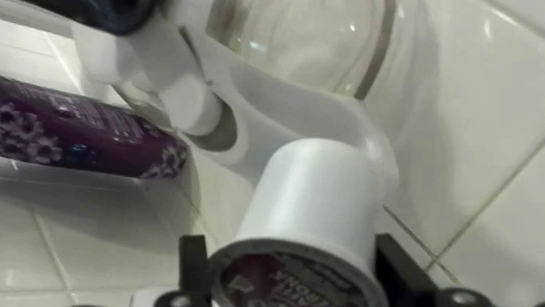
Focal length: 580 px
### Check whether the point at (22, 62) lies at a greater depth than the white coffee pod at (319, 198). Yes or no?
yes

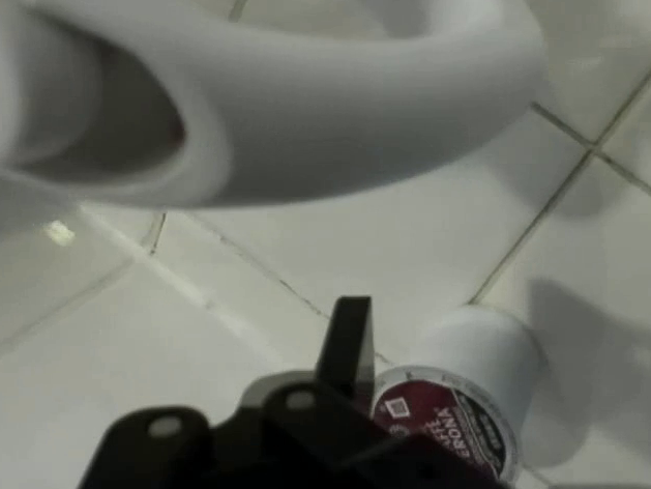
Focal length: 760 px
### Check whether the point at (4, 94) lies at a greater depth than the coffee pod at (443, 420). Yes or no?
no

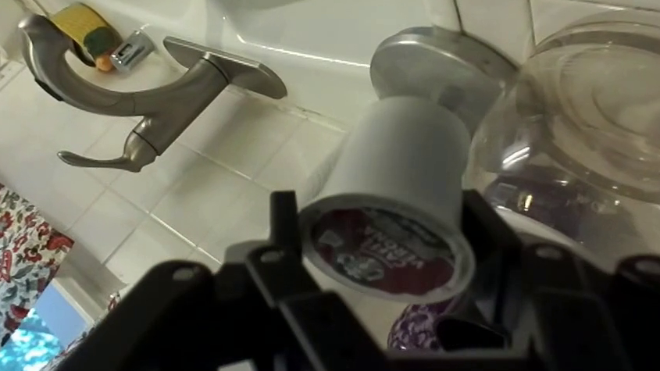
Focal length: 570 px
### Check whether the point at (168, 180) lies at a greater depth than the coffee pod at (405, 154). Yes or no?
yes

